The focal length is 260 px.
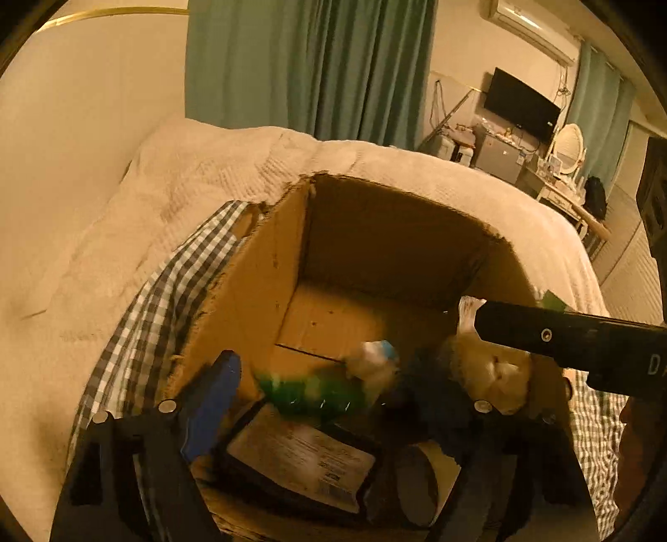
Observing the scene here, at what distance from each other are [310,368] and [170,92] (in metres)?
0.89

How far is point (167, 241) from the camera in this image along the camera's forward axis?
32.6cm

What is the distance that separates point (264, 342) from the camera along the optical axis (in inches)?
8.37

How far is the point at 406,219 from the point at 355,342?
139 millimetres

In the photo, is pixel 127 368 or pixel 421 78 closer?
pixel 127 368

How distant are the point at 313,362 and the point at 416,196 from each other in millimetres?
190

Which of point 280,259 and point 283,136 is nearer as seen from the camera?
point 280,259

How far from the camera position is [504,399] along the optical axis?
0.14 meters

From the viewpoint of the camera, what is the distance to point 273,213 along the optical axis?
179 mm

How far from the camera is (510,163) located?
5.012 ft

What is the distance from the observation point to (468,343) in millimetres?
160

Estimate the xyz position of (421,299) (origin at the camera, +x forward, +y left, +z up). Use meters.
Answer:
(0.302, -0.107, -0.035)

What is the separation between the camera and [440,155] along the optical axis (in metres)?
1.62

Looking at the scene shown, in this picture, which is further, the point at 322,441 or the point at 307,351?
the point at 307,351

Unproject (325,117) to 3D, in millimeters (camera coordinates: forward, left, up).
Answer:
(2006, 63, 1370)

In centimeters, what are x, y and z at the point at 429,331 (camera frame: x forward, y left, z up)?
(29.1, -11.7, -7.2)

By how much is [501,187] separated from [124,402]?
2.578 ft

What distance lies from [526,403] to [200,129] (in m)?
0.86

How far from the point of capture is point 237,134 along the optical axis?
0.58 metres

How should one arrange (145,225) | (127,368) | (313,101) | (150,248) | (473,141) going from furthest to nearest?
(313,101)
(473,141)
(145,225)
(150,248)
(127,368)

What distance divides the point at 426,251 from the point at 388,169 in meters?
0.29

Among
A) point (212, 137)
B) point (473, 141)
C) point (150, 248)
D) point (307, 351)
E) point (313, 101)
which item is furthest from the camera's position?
point (313, 101)

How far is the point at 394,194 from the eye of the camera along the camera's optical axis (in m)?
0.23
